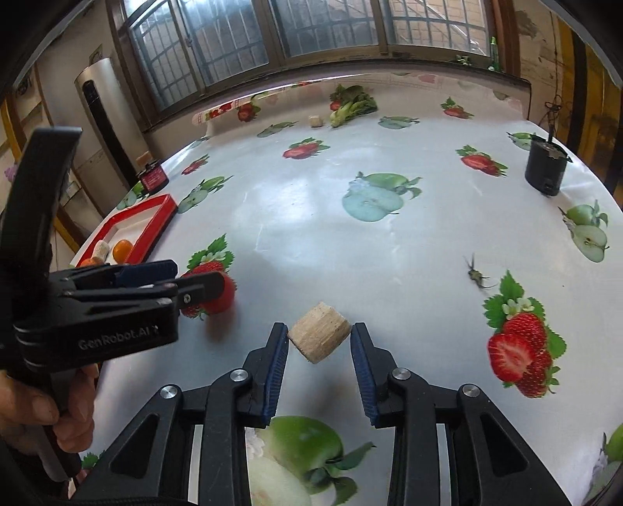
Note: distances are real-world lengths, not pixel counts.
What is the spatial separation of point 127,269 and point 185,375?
0.09 m

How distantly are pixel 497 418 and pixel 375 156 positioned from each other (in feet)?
1.01

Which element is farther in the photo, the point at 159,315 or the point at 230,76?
the point at 230,76

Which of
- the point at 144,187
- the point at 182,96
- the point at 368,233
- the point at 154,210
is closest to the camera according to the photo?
the point at 368,233

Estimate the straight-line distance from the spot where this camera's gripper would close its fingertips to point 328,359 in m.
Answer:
0.02

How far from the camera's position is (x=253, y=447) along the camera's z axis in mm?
108

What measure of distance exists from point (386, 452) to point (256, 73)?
67.99 inches

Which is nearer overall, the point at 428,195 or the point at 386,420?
the point at 386,420

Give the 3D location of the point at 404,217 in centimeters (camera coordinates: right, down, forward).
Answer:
(7.8, -4.6, 20.3)

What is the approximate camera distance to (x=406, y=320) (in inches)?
5.65

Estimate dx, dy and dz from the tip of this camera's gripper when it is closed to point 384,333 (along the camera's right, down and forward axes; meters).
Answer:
(0.040, 0.004, 0.012)

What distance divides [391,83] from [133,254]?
589 millimetres

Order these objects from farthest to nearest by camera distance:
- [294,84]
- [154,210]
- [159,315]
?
[294,84], [154,210], [159,315]

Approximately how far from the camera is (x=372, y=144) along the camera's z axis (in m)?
0.32

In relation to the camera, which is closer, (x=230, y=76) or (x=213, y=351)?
(x=213, y=351)

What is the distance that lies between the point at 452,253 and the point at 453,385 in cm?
10.1

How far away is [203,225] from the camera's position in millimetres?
265

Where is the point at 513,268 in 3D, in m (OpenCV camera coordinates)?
(0.156, 0.001, 0.145)

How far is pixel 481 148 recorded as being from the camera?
27.1 centimetres

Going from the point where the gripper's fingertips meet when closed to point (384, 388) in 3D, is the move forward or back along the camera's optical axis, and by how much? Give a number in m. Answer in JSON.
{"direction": "back", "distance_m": 0.058}

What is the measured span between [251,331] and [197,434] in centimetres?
8.4

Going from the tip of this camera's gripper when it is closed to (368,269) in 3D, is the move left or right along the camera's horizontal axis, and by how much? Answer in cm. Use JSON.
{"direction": "right", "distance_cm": 3.6}

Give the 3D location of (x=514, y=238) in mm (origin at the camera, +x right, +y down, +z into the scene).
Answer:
(178, -27, 162)

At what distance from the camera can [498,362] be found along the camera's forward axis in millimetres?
108

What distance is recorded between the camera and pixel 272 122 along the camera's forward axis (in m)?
0.51

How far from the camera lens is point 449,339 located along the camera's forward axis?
128mm

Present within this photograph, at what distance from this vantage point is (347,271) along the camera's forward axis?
7.02 inches
